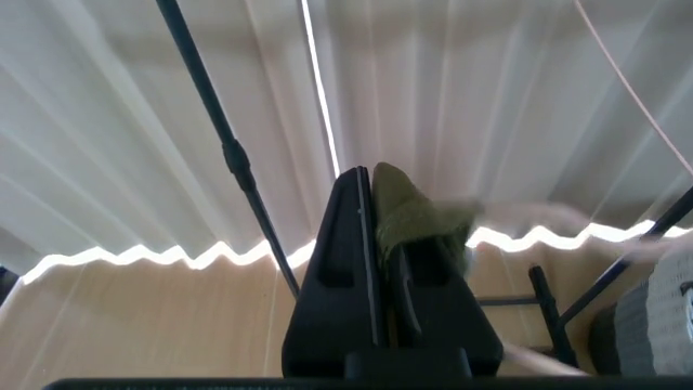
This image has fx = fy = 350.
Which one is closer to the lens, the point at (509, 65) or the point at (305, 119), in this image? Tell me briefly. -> Going with the point at (509, 65).
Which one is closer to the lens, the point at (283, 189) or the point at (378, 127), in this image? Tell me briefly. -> Going with the point at (378, 127).
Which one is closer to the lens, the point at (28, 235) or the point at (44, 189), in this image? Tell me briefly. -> Going with the point at (44, 189).
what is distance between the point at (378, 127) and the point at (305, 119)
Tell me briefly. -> They're about 17.6 centimetres apart.
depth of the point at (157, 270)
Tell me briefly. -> The camera is 142.5 centimetres from the point at (157, 270).
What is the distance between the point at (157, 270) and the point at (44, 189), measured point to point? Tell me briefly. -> Close to 50.6 centimetres.
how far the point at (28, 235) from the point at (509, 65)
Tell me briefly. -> I get 167.0 centimetres.
